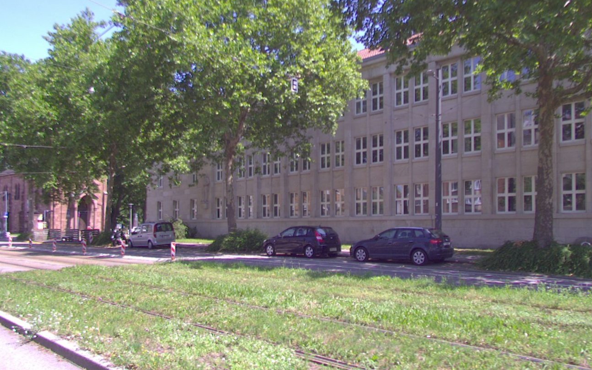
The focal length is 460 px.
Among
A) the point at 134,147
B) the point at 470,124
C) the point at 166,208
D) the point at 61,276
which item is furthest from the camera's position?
the point at 166,208

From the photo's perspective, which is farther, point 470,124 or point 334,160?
point 334,160

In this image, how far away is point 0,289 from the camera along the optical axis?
26.9 ft

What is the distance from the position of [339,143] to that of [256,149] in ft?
19.9

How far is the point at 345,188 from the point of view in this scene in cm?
3226

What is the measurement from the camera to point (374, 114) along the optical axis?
103 ft

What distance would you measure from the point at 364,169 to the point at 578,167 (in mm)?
13043

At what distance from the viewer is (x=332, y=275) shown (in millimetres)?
10613

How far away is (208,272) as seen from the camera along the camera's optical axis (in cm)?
1161

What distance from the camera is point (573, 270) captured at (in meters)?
13.2

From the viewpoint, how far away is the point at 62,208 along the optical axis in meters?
67.7

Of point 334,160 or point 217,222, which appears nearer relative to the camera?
point 334,160

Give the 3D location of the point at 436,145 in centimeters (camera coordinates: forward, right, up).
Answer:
(2778, 860, 234)

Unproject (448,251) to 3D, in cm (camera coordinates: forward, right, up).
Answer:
(1659, 564, -238)

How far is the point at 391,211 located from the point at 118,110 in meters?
17.3

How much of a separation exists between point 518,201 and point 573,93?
10579 millimetres

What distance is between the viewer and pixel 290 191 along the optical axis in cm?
3694

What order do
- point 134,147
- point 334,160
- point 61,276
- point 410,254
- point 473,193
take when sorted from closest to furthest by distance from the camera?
point 61,276 < point 410,254 < point 473,193 < point 134,147 < point 334,160

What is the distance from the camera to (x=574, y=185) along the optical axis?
74.2 feet

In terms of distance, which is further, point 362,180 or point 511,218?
point 362,180

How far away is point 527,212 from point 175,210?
3526 cm

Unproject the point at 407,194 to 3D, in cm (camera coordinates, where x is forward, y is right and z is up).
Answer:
(3153, 777, -66)

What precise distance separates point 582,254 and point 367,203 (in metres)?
18.2
